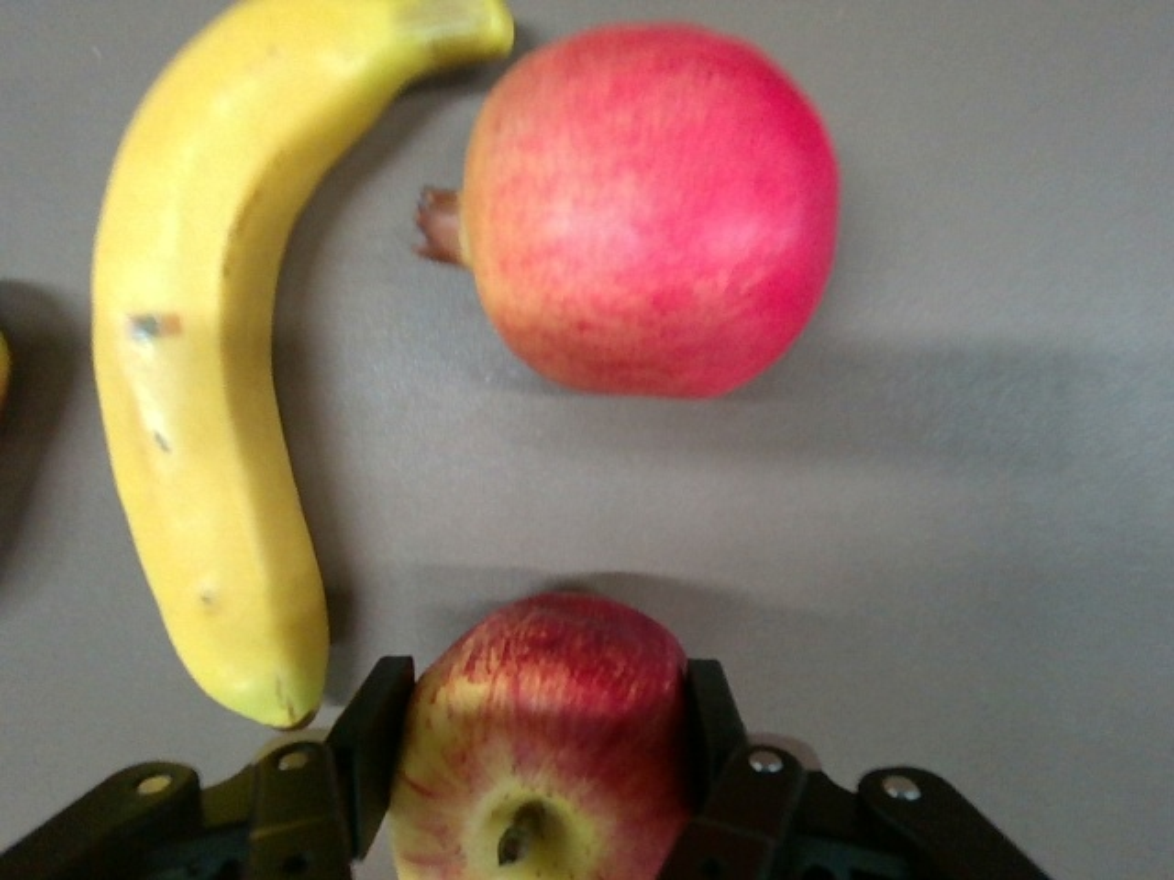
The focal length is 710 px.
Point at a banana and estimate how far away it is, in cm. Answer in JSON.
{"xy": [259, 105], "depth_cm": 15.5}
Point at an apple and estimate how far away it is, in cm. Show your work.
Location: (543, 769)
Opposite edges: (404, 736), (685, 736)
Apparent size = 685 - 404 = 281 px
Actual size ≈ 5.3 cm
Depth = focal length * actual size / apparent size = 710 * 5.3 / 281 = 13.4 cm
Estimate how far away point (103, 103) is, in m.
0.197
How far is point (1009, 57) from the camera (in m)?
0.174
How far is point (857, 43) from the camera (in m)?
0.177
